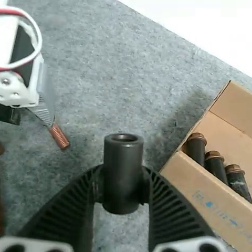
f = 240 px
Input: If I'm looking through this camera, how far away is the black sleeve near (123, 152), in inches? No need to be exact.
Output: The range from the camera to the black sleeve near (123, 152) is 4 inches.
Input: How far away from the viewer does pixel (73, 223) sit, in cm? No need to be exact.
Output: The estimated depth of pixel (73, 223) from the camera is 9 centimetres.
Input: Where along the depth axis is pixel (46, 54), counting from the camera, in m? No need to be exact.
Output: In camera coordinates, pixel (46, 54) has a depth of 0.28 metres.
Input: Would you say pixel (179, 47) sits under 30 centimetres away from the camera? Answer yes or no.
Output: no
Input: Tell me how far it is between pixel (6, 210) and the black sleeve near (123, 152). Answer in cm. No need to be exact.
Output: From pixel (6, 210) to the black sleeve near (123, 152) it is 11 centimetres.
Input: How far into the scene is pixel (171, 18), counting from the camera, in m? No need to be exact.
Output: Relative to the camera, pixel (171, 18) sits at a depth of 0.39 metres.
